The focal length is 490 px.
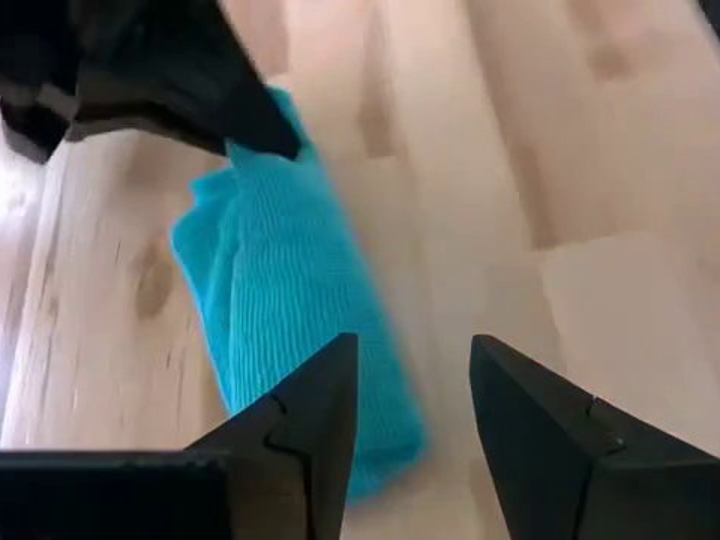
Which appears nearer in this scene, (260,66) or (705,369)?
(705,369)

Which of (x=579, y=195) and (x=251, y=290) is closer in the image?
(x=251, y=290)

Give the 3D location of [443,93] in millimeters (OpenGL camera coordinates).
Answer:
(39, 83, -227)

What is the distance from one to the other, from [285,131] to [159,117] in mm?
54

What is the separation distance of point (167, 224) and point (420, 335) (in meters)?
0.131

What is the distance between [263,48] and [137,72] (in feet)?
0.395

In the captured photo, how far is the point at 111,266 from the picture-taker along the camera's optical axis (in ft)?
0.743

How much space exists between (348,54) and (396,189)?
0.088m

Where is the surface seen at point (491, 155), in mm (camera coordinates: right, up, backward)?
(57, 50, -208)

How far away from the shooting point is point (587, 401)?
72mm

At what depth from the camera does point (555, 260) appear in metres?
0.183

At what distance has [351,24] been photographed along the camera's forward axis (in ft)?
0.847

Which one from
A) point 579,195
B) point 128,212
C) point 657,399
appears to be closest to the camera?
point 657,399

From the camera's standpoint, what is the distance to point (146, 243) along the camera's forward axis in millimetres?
228

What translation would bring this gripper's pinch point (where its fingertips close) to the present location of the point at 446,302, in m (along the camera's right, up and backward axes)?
(0.019, 0.008, -0.076)

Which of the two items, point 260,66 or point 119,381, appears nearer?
point 119,381

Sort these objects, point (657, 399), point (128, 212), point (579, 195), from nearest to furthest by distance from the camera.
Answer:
point (657, 399) → point (579, 195) → point (128, 212)

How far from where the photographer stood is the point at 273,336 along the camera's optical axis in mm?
148

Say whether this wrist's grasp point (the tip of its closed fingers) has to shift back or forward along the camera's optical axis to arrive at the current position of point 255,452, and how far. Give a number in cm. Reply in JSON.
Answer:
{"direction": "back", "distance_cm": 5.1}

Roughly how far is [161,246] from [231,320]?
8.8 cm

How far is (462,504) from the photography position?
0.510 ft

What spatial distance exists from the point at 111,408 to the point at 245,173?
0.361 feet

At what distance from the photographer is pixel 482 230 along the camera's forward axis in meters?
0.194

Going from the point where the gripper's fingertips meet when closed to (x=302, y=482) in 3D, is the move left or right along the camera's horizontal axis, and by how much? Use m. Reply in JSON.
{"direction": "left", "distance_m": 0.021}

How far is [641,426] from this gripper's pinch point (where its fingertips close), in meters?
0.050

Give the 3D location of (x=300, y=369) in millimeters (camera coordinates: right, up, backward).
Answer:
(-10, -17, -85)

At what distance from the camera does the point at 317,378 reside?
0.081 metres
